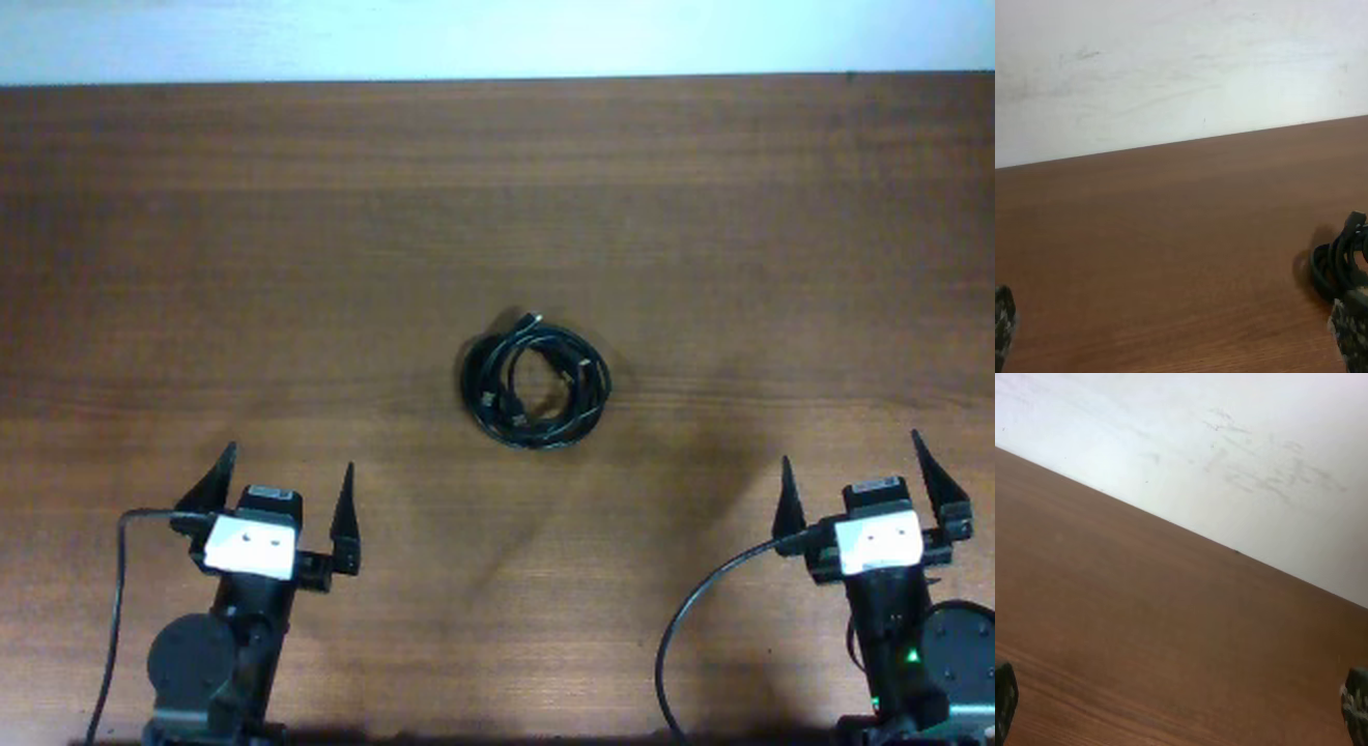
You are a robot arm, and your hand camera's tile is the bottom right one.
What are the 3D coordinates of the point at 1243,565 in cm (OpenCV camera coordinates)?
(11.0, 1.0, 60.2)

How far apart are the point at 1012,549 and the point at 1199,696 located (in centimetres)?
26.2

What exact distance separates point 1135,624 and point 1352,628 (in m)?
0.401

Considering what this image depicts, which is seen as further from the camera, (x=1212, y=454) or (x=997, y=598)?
(x=1212, y=454)

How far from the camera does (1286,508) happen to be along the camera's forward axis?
59.7 cm

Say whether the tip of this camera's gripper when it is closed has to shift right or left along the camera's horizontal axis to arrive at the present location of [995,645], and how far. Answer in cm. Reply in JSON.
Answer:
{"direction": "left", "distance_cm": 15.4}

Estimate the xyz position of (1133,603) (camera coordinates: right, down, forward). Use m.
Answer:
(-0.056, 0.051, 0.392)

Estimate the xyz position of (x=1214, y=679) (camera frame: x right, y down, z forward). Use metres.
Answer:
(0.033, 0.122, 0.344)

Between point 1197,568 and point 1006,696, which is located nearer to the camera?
point 1006,696

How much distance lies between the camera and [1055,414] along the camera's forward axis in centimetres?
56.6

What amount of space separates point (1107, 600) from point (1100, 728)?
0.492 feet

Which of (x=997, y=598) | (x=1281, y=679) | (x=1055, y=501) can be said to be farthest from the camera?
(x=1055, y=501)

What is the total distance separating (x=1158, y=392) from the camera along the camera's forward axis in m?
0.531

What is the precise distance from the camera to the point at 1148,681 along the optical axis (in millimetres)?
309

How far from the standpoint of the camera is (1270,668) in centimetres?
39.2

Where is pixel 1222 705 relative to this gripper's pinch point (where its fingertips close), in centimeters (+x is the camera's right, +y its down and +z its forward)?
(3.9, 10.4, 22.5)

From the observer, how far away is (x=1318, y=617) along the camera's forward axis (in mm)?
548

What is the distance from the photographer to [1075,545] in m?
0.441

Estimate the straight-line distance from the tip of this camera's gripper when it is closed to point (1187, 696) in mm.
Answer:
237

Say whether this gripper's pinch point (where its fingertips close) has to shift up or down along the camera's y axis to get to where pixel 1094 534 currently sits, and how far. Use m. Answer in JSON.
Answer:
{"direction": "up", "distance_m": 0.069}

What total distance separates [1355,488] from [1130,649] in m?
0.468

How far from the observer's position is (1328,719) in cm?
36.1

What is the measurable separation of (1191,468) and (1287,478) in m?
0.166

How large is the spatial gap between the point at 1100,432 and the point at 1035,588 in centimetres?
33.1

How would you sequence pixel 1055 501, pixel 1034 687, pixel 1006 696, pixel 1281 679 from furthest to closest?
1. pixel 1055 501
2. pixel 1281 679
3. pixel 1034 687
4. pixel 1006 696

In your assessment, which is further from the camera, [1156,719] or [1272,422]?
[1272,422]

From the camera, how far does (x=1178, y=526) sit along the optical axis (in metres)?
0.627
